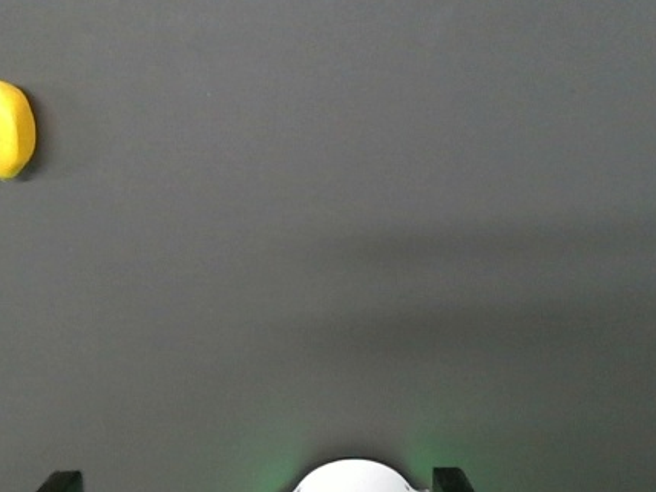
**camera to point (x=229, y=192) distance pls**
I'd estimate 57.3 cm.

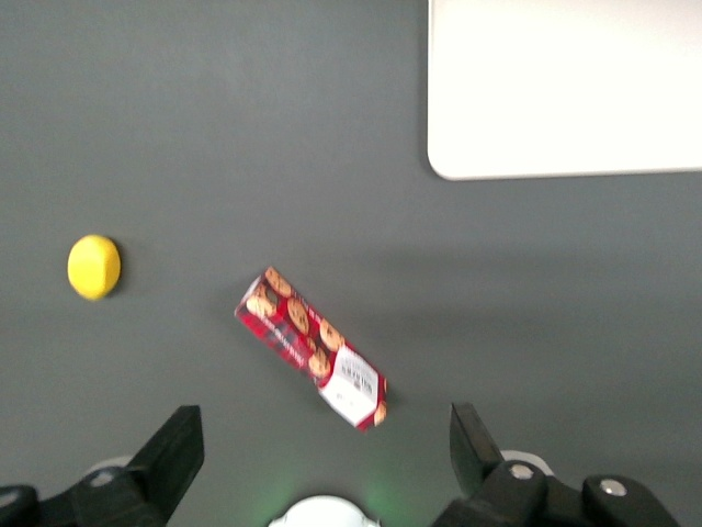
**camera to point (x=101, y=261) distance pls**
I'd estimate 54.3 cm.

